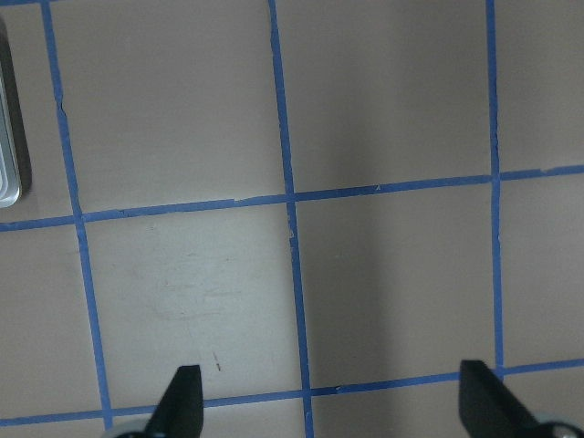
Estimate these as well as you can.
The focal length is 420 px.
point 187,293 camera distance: 0.491 meters
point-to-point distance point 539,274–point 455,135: 0.198 meters
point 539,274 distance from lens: 0.507 meters
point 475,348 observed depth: 0.515 meters
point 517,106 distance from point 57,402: 0.640 meters
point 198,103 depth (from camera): 0.466 meters
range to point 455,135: 0.483 meters
